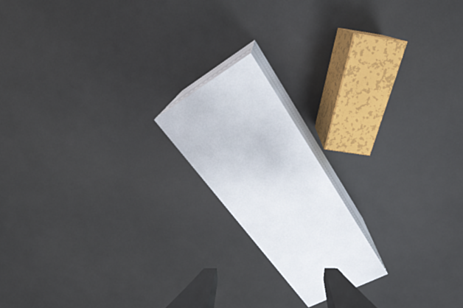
> What left-right and up-down translation of the end effector aligns it with the box @ (x=357, y=90), leaving depth alone?
A) 47 mm to the left; 62 mm up B) 47 mm to the left; 62 mm down C) 47 mm to the right; 62 mm up D) 47 mm to the right; 62 mm down
C)
> lateral offset of pixel (x=372, y=201) from the gripper fingers?
A) 83 mm to the left B) 83 mm to the right
B)
> What is the lateral distance, with direction, from the gripper tips to pixel (x=133, y=224)?
A) 114 mm to the left B) 114 mm to the right
A)
> From the camera, how far is the block @ (x=271, y=173)?
A) 253 mm B) 178 mm C) 359 mm D) 125 mm
B)
> How much farther forward along the gripper's axis is the box @ (x=357, y=90) than the fingertips?
A) 74 mm B) 35 mm
A)
> If the gripper moves 200 mm in the direction it points, is it still short of pixel (x=372, y=201), or not?
A) No B) Yes
A)
